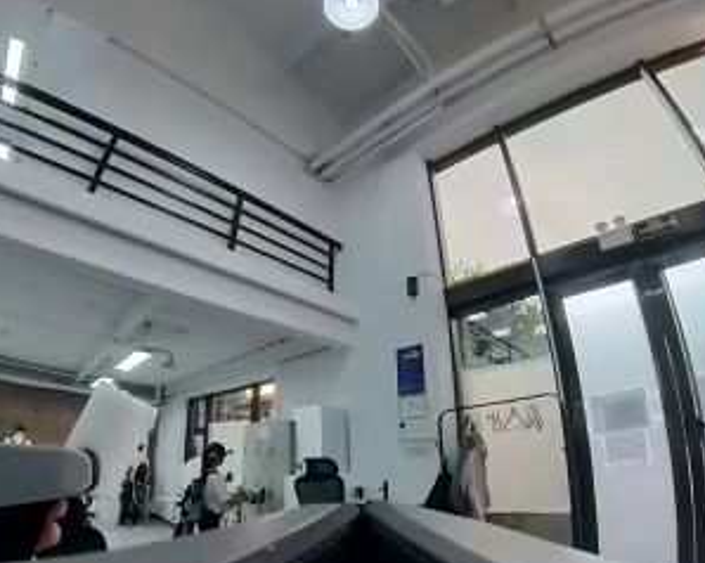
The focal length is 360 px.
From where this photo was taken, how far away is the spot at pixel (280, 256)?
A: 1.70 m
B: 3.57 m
B: 3.57 m
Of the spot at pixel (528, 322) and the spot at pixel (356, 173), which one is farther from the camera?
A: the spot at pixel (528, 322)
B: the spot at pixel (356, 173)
B: the spot at pixel (356, 173)
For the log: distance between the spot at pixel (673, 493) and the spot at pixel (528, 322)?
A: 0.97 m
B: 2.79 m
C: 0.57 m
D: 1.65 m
D: 1.65 m
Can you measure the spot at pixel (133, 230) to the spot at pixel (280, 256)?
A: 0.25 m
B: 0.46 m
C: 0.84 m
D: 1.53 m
D: 1.53 m
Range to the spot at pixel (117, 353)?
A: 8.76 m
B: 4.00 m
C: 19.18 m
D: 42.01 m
B: 4.00 m
